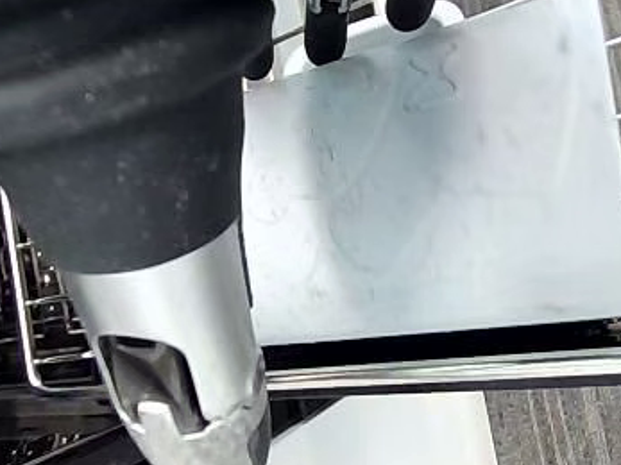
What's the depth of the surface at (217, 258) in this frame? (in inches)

2.6

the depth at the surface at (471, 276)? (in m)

0.162

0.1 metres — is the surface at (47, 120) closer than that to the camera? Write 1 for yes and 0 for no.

1

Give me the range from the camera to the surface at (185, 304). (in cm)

6.4

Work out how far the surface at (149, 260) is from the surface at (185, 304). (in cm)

0.8

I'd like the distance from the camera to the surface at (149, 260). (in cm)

6.0

